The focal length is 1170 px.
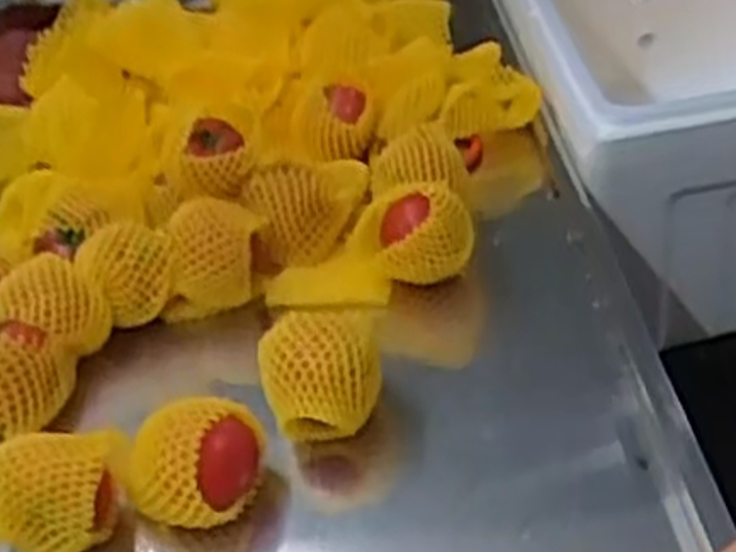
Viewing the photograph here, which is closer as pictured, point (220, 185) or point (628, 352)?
point (628, 352)

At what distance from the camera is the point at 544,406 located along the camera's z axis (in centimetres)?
77.7

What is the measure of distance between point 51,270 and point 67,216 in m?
0.08

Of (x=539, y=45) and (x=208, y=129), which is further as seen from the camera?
(x=539, y=45)

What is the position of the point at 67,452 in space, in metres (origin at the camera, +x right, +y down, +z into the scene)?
(-0.177, 0.104, 0.715)

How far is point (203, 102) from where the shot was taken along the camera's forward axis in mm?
1066

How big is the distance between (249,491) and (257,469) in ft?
0.07

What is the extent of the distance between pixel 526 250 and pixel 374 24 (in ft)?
0.95

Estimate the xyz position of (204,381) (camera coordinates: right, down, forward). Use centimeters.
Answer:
(-12.4, 8.1, 91.4)

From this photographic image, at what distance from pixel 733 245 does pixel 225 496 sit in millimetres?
494

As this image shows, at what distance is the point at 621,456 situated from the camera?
0.73 m

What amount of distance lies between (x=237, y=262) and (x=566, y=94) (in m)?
0.31

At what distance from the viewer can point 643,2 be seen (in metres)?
1.23

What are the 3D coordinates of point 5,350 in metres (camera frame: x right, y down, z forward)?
(-0.237, 0.049, 0.797)

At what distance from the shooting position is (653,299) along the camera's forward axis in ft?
3.29

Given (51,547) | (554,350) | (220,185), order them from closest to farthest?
1. (51,547)
2. (554,350)
3. (220,185)

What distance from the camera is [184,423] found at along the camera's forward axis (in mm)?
719

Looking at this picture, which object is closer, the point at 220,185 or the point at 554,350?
the point at 554,350

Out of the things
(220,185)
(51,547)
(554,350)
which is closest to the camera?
(51,547)

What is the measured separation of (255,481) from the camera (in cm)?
74.7

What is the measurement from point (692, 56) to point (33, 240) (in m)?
0.79

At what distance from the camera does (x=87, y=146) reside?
99.8 centimetres

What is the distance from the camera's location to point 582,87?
0.95 m
